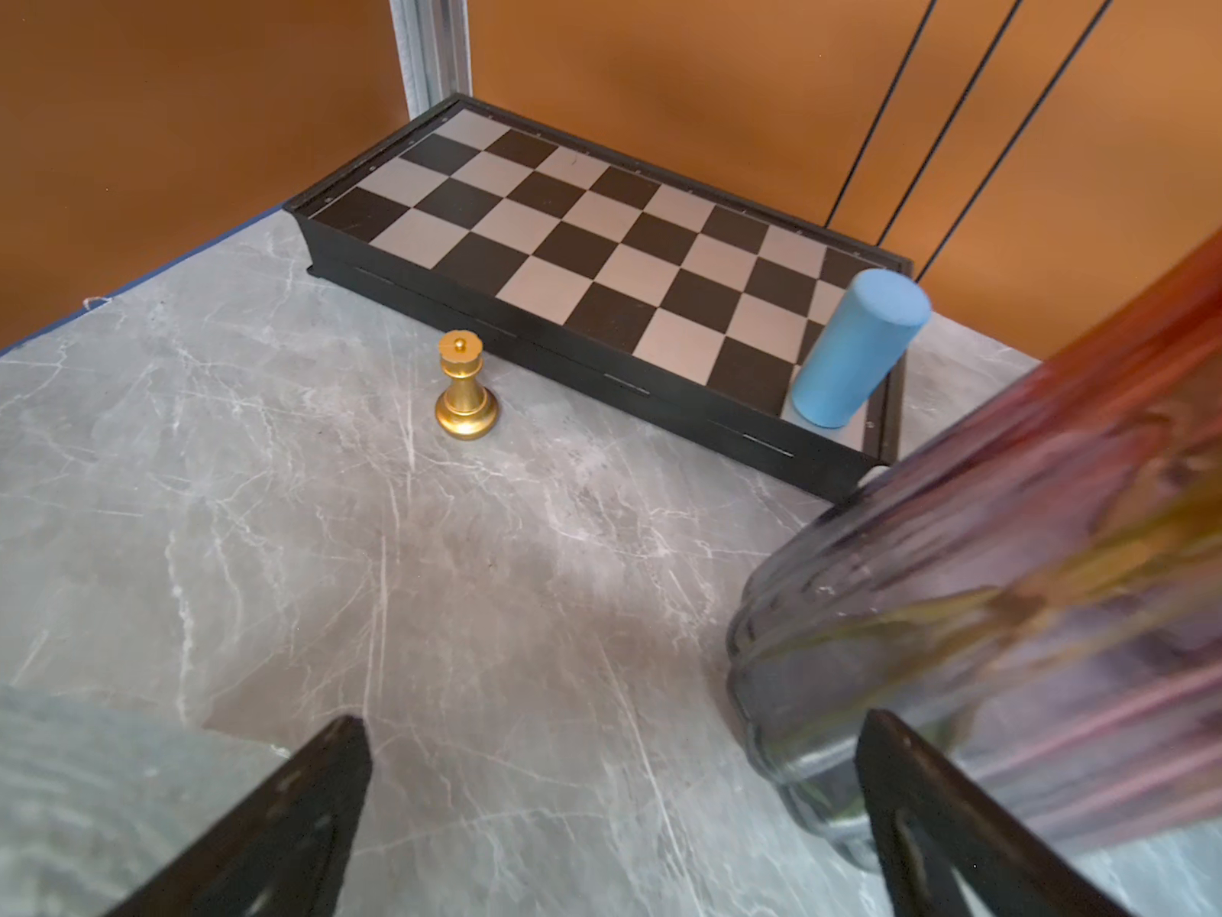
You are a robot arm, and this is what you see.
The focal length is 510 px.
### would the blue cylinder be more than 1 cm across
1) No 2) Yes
2

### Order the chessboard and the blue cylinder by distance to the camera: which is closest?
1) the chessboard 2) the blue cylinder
2

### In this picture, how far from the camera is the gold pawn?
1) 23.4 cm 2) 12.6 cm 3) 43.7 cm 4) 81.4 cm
1

